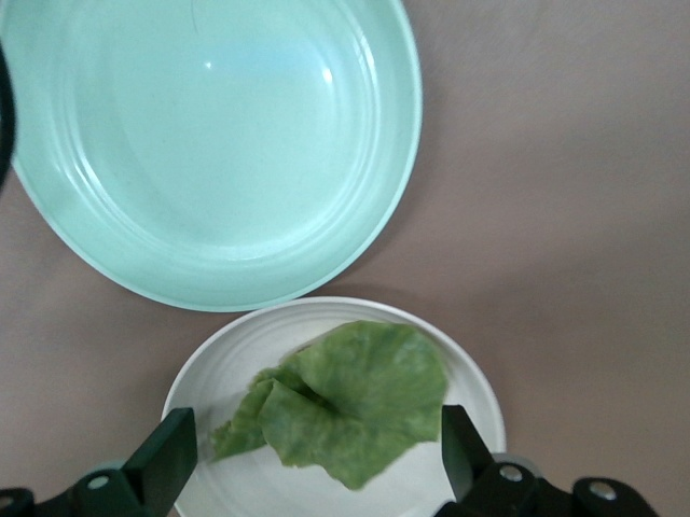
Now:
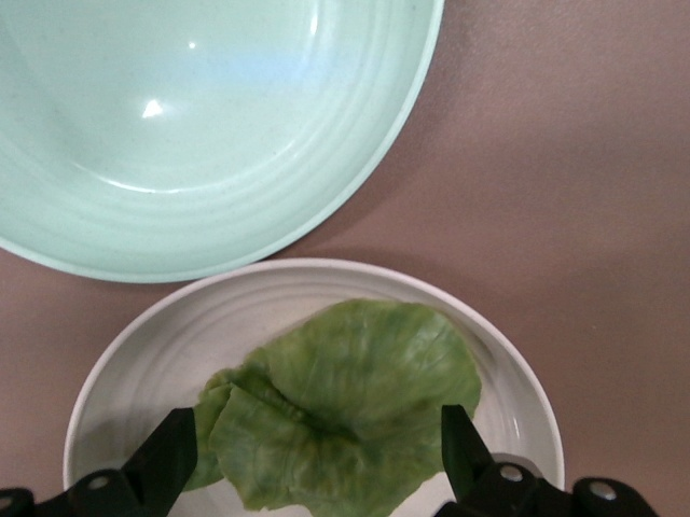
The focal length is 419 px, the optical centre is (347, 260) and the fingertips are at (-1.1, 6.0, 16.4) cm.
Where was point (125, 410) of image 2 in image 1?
[198, 398]
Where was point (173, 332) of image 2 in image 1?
[232, 343]
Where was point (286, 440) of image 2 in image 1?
[311, 418]
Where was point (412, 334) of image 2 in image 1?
[399, 346]
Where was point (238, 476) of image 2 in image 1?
[277, 443]
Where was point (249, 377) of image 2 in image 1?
[285, 374]
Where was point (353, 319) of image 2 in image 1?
[358, 334]
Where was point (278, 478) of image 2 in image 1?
[306, 444]
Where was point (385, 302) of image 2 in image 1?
[381, 323]
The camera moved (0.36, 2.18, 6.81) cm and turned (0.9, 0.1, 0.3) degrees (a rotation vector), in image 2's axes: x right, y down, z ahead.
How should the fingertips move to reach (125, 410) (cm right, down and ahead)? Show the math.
In image 1: (198, 398)
Lens distortion: small
Without the rotation = (198, 398) rotated by (-0.9, -0.1, -0.3) degrees = (197, 406)
Parallax in x = 197 - 125 = 72 px
Pixels from centre = 197 - 347 = -150 px
Depth = (focal length * move right - pixels from centre * move ahead) / parallax = (419 * 0.36 - (-150) * 6.81) / 72 = (150.84 - (-1021.5)) / 72 = 1172.34 / 72 = 16.3 cm
Right of the camera ≈ -8.8 cm
Down from the camera ≈ 5.9 cm
From the fingertips = (right, down, depth) - fingertips = (-8.8, 5.9, 16.3) - (-1.1, 6.0, 16.4) = (-7.7, -0.1, -0.1) cm
Between the fingers? no
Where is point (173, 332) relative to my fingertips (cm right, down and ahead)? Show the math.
In image 1: (232, 343)
Lens distortion: small
Without the rotation = (232, 343) rotated by (-0.9, -0.1, -0.3) degrees = (231, 351)
Parallax in x = 231 - 173 = 58 px
Pixels from centre = 231 - 347 = -116 px
Depth = (focal length * move right - pixels from centre * move ahead) / parallax = (419 * 0.36 - (-116) * 6.81) / 58 = (150.84 - (-789.96)) / 58 = 940.8 / 58 = 16.2 cm
Right of the camera = (x - centre x) * depth / focal length = (173 - 347) * 16.2 / 419 = -6.7 cm
Down from the camera = (y - centre y) * depth / focal length = (332 - 260) * 16.2 / 419 = 2.8 cm
From the fingertips = (right, down, depth) - fingertips = (-6.7, 2.8, 16.2) - (-1.1, 6.0, 16.4) = (-5.6, -3.2, -0.2) cm
Between the fingers? no
